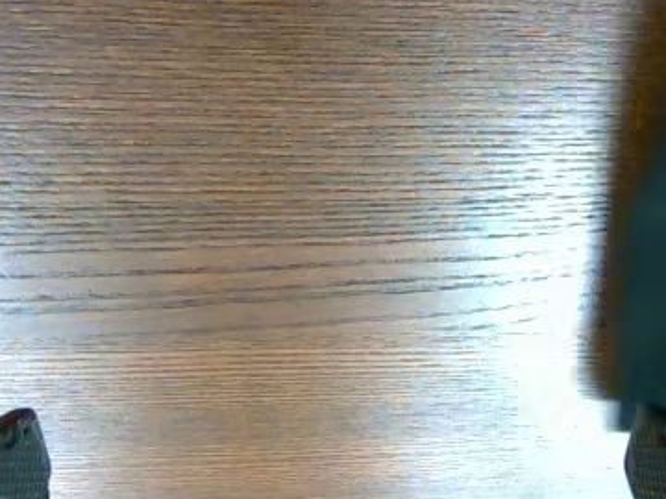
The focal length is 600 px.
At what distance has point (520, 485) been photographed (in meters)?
0.234

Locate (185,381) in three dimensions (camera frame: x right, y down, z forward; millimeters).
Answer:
(-43, 39, 179)

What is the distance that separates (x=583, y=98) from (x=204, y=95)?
0.085 metres

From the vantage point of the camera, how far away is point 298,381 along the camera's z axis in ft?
0.602

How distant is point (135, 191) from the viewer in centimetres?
13.8

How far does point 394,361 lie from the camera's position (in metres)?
0.182

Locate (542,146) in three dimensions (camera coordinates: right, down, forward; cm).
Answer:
(5.0, -2.4, 14.1)

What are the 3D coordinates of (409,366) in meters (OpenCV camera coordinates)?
(0.023, 0.036, 0.185)

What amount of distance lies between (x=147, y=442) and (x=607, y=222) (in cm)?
15.3

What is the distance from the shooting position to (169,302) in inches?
6.27

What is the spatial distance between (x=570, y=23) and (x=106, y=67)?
0.316ft

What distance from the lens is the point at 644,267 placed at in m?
0.167

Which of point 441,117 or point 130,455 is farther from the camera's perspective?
point 130,455

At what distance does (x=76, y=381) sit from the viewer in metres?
0.174

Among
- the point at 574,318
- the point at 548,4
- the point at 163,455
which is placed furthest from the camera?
the point at 163,455

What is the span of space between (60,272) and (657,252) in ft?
0.518

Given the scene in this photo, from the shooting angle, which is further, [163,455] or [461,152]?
[163,455]

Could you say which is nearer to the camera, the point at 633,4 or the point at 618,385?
the point at 633,4

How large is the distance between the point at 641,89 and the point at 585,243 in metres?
0.044

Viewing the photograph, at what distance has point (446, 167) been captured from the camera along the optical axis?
0.142m

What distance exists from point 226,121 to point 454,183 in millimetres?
56

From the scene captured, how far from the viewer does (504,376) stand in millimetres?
192

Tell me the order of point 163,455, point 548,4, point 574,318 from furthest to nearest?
point 163,455 → point 574,318 → point 548,4
